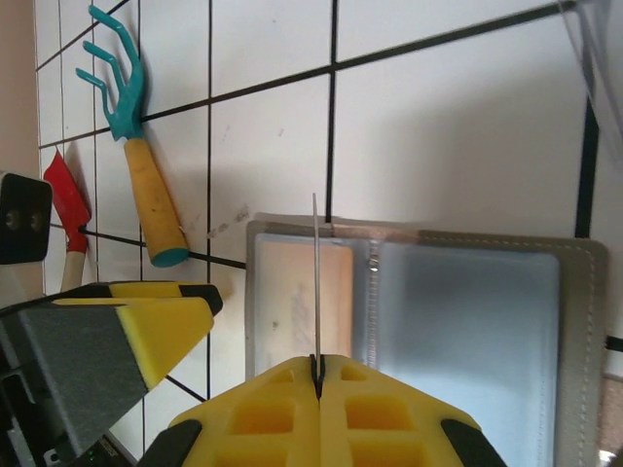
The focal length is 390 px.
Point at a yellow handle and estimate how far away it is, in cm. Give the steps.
Pixel: (167, 247)
Endpoints: (136, 207), (169, 196)
Size in pixels = sqrt((169 - 136)**2 + (207 - 196)**2) = 35 px
Real size ~ 2.3 cm
Distance from the camera = focal length * real size / size in pixels = 390 * 2.3 / 35 = 25.6 cm
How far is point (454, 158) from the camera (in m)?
0.140
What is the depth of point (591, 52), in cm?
11.1
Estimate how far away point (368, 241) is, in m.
0.166
